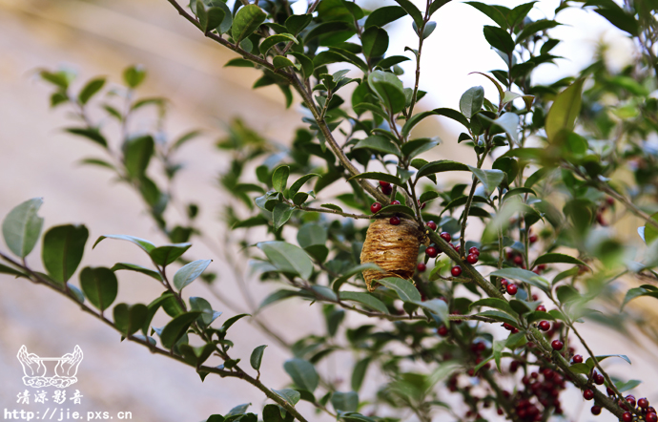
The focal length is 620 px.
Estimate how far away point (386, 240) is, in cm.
28.0
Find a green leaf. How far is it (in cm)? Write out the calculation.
Pixel: (565, 110)
Edge pixels: (549, 140), (582, 78)
Size in the image = sqrt((582 - 549)^2 + (140 - 78)^2) = 70 px
Real size ≈ 2.6 cm
Distance from the camera = focal length * real size / size in the image = 620 * 2.6 / 70 = 23.0 cm
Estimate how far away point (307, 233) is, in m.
0.334
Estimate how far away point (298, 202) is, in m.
0.281
